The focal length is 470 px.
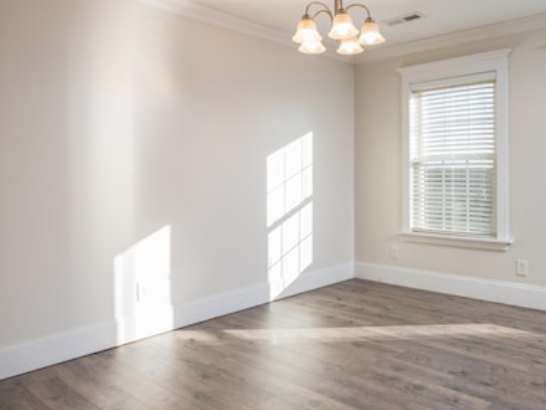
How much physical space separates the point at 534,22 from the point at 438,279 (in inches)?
99.2

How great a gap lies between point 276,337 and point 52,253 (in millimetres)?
1597

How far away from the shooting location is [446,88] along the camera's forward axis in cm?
443

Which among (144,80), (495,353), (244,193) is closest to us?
(495,353)

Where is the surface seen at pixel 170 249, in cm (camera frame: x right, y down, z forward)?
(-76, 33, 370)

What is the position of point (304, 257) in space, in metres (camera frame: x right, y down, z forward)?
(0.34, 0.54, 4.77)

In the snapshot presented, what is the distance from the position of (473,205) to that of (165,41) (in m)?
3.09

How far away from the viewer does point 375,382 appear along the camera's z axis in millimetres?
2629

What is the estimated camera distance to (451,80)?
4.35 m

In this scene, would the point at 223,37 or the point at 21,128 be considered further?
the point at 223,37

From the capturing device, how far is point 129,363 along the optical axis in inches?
122

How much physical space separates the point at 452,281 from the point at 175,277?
2610 mm

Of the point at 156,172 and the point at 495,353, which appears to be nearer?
the point at 495,353

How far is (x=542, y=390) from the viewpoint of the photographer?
241 cm

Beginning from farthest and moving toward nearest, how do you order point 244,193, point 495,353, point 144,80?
point 244,193 > point 144,80 > point 495,353

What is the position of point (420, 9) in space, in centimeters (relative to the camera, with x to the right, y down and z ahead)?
(121, -160, 366)

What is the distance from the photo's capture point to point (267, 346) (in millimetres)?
3294

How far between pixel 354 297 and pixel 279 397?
2093 mm

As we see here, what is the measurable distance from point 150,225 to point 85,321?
0.76 m

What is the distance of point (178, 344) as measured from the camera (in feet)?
11.1

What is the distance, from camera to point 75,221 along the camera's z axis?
320 cm

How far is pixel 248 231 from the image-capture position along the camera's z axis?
423 centimetres
